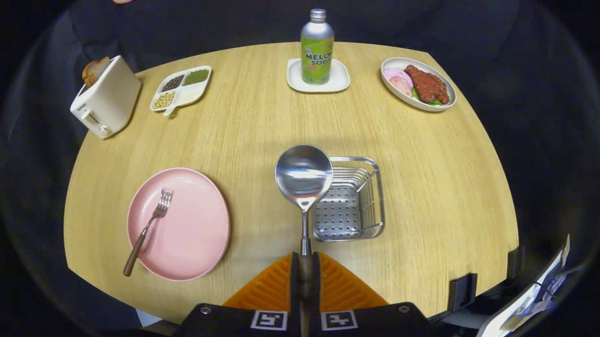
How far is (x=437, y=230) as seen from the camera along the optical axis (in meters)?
0.282

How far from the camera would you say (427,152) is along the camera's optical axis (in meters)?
0.347

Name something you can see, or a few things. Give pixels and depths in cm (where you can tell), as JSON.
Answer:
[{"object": "soda bottle", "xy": [317, 48], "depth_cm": 32.4}, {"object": "white toaster", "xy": [105, 96]}, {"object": "wooden table", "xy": [250, 116], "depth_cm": 39.7}, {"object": "spoon", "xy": [303, 177]}, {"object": "pink plate", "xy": [191, 232], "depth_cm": 29.6}, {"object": "fork", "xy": [136, 251], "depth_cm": 24.2}]

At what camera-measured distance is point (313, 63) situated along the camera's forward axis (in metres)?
0.363

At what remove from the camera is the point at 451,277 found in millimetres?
241

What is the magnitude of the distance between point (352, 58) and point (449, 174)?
0.406 m

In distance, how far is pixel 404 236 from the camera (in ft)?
0.929

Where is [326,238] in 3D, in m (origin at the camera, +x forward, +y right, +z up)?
(0.285, 0.038, -0.113)

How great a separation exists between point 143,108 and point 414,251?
0.698 metres

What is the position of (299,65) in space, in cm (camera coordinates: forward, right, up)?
(45.7, -0.2, 28.4)

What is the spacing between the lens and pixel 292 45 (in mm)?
527

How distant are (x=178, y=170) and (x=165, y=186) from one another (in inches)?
1.77

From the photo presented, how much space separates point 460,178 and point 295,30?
0.662 m

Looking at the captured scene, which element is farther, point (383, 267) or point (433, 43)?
point (433, 43)

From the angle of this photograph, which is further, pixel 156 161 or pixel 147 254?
pixel 156 161

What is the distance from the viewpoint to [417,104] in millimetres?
375

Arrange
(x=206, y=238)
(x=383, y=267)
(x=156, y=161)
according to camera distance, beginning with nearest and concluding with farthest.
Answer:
(x=383, y=267) → (x=206, y=238) → (x=156, y=161)

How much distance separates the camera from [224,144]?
14.66 inches
